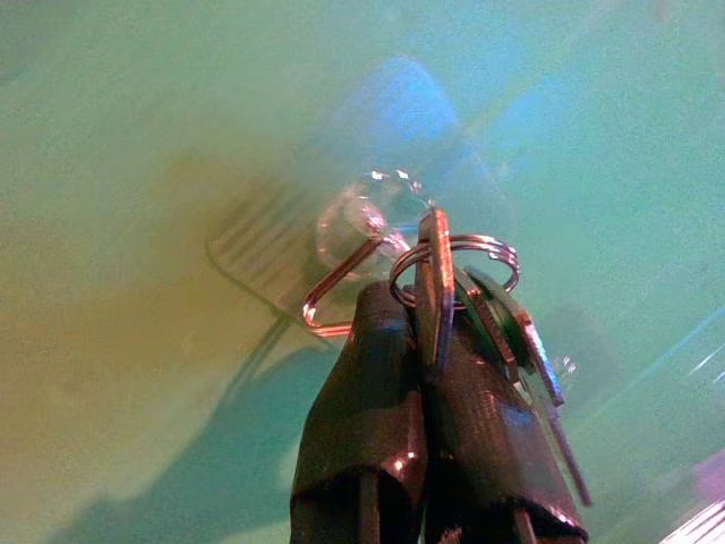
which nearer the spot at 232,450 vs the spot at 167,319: spot at 167,319
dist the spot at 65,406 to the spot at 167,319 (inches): 1.2
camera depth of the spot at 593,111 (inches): 4.1
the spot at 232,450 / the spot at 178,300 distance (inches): 1.8
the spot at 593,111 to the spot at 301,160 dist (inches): 2.6
